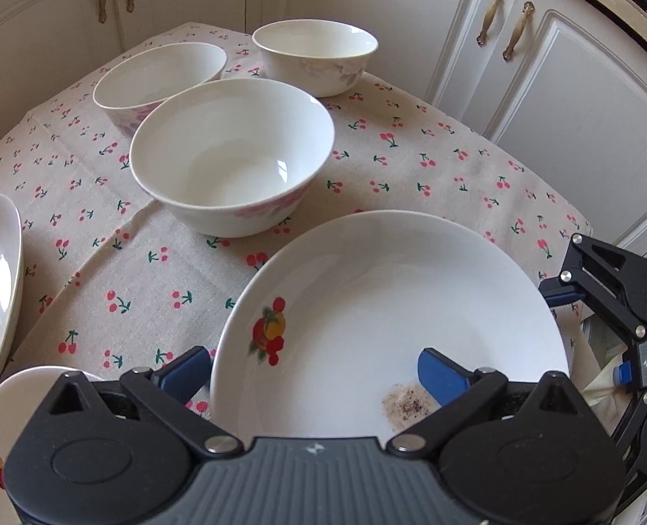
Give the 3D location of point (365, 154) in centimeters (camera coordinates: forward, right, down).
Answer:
(23.3, 3.2, -8.3)

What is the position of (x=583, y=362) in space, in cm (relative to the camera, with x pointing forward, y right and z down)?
(17.2, 19.8, 7.2)

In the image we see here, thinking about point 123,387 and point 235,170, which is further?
point 235,170

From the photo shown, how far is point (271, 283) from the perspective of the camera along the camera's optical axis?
0.14 m

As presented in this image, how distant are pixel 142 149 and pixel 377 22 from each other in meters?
0.66

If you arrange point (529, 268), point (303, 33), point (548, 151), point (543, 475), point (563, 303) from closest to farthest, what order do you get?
1. point (543, 475)
2. point (563, 303)
3. point (529, 268)
4. point (303, 33)
5. point (548, 151)

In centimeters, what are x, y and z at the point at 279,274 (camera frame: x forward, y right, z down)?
(14.6, -2.0, 0.6)

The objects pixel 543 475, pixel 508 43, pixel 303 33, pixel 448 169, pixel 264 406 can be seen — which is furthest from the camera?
pixel 508 43

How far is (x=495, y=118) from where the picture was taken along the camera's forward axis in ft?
1.82

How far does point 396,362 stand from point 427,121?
0.740 feet

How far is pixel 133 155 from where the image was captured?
5.37 inches

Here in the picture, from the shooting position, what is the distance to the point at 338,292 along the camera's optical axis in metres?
0.16

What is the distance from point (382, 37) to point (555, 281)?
25.99 inches

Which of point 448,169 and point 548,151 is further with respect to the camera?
point 548,151

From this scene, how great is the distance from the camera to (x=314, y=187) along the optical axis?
210 millimetres

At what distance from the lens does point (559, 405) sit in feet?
0.23

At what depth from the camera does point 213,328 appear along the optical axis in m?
0.15

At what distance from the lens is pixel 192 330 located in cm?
15.3

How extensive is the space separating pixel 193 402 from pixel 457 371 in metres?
0.12

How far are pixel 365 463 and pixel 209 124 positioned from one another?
0.655 ft

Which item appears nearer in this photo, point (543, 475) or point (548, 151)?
point (543, 475)

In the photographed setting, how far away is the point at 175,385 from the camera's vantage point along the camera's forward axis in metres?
0.10

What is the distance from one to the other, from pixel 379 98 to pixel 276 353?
253mm
